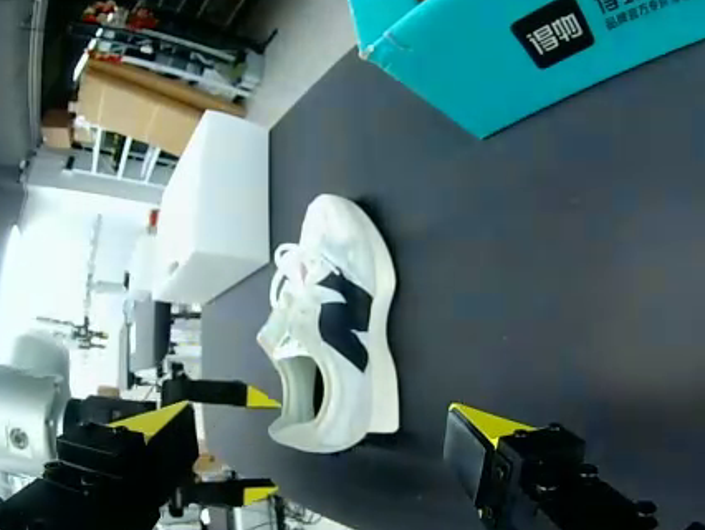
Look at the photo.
Q: I want to know how far the spot at (417,67) is from the camera.
[A] 22 cm
[B] 64 cm
[C] 107 cm
[D] 38 cm
A: A
Q: how far is the spot at (50,202) from the spot at (348,459) in real life
[A] 335 cm
[B] 539 cm
A: B
Q: Find which of the spot at (219,212) and the spot at (348,459) lies farther from the camera.
[A] the spot at (219,212)
[B] the spot at (348,459)
A: A
Q: From where this photo was taken, how far away is the spot at (50,202)?
[A] 1078 cm
[B] 617 cm
[C] 353 cm
A: C
Q: How big is the depth gap between the spot at (258,35) and the spot at (336,156)?
[A] 485 cm
[B] 289 cm
A: B
Q: Depth estimate for the spot at (363,164), please.
[A] 138 cm
[B] 45 cm
[C] 95 cm
[D] 65 cm
A: B
Q: If I drew a straight line from the spot at (219,212) to the spot at (363,164), how long would it be?
[A] 14 cm
[B] 26 cm
A: B
